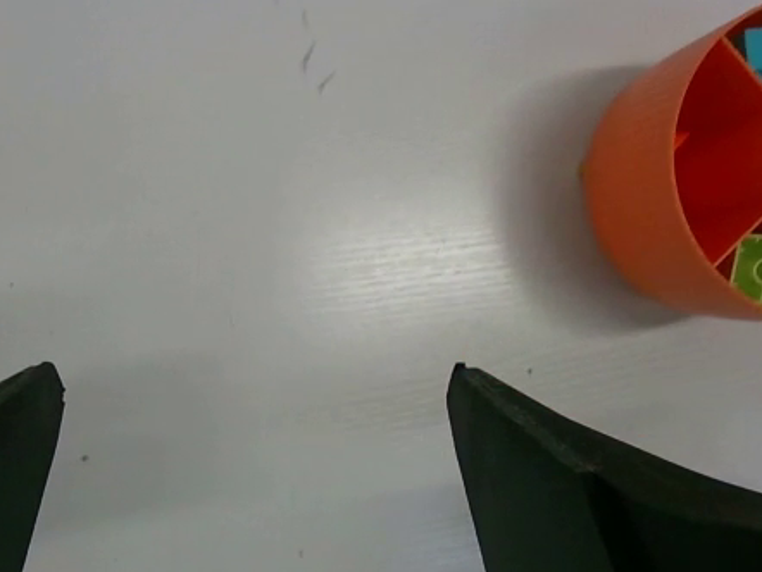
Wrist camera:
how much further does the gripper need to advance to be level with the round orange tray @ column 699, row 162
Roughly is fine. About 0.18 m
How far sideways must you move the gripper to be aligned with the round orange tray @ column 699, row 162? Roughly is fine. 0.22 m right
